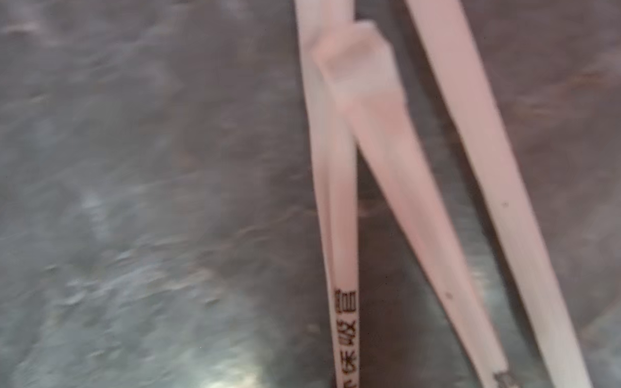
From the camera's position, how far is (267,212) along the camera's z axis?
8.5cm

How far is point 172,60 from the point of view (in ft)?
0.270

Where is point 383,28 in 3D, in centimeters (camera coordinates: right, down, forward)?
(1.6, -3.3, 7.5)

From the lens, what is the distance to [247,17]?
7.9 cm

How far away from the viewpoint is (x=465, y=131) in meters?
0.077

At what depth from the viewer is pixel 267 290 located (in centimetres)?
8.9

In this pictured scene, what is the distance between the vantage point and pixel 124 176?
8.8 cm

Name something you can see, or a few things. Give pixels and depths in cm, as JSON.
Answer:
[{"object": "straw", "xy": [342, 240], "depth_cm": 8.3}]

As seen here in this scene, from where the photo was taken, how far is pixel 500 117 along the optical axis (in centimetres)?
7.6

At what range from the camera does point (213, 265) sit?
8.9 centimetres

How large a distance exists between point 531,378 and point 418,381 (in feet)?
0.101

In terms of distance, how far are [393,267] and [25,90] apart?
0.304ft

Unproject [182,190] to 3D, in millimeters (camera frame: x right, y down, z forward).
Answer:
(-30, 0, 87)

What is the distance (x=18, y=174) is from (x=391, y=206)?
0.089 m

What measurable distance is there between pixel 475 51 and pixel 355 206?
0.041m
